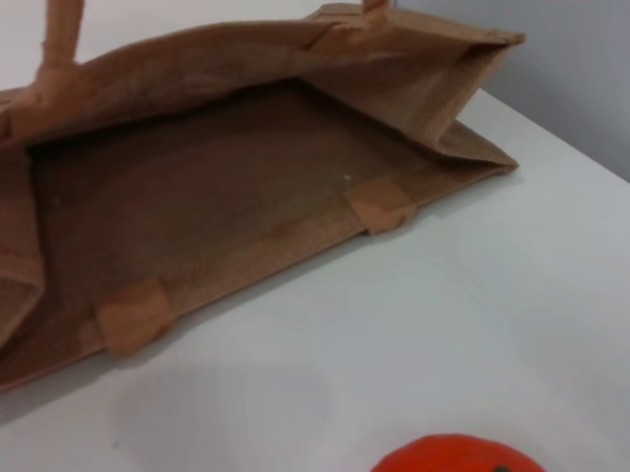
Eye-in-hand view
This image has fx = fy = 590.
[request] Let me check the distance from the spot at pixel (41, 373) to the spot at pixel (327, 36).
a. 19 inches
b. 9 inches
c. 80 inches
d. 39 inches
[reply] b
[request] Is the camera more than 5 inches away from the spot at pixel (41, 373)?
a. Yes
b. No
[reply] a
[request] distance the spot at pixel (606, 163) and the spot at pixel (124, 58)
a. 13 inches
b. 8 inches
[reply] a
